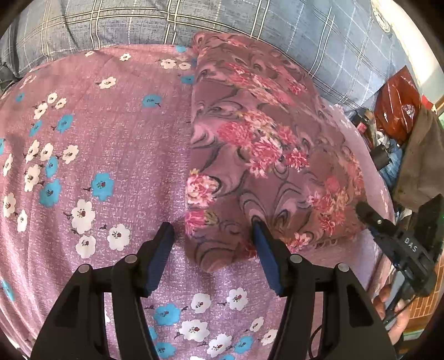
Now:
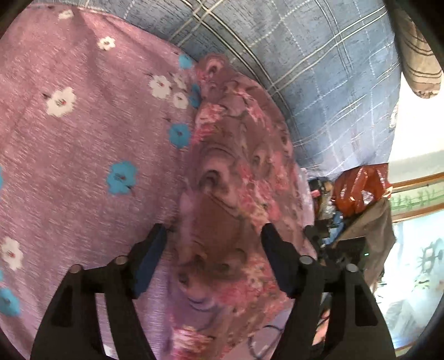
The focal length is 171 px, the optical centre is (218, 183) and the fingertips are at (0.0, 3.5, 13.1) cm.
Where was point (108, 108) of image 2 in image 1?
[137, 78]
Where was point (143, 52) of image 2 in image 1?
[150, 53]
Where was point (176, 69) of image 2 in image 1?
[177, 54]
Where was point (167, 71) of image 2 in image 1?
[171, 56]
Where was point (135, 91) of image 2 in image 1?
[152, 69]
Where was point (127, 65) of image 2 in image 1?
[142, 61]
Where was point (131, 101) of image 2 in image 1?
[150, 73]
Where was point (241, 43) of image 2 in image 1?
[209, 21]
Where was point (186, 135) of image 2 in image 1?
[193, 79]
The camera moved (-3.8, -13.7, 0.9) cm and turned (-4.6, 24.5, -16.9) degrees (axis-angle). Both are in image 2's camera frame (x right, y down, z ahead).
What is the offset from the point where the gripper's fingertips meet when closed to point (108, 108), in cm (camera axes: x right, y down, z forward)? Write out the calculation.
Match in image 1: (137, 78)
Lens distortion: too large to triangulate
Estimated depth ≈ 11.3 cm
Right of the camera ≈ -9.5 cm
Down from the camera ≈ -6.5 cm
Offset = (right, down, depth) − fingertips = (-9.5, -6.5, 11.3) − (0.0, 3.5, 13.1) = (-9.5, -10.0, -1.8) cm
Between the fingers? no
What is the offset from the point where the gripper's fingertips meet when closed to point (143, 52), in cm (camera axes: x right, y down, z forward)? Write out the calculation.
Match in image 1: (150, 53)
Lens distortion: too large to triangulate
Estimated depth ≈ 12.9 cm
Right of the camera ≈ -8.1 cm
Down from the camera ≈ -14.1 cm
Offset = (right, down, depth) − fingertips = (-8.1, -14.1, 12.9) − (0.0, 3.5, 13.1) = (-8.1, -17.6, -0.2) cm
Between the fingers? no
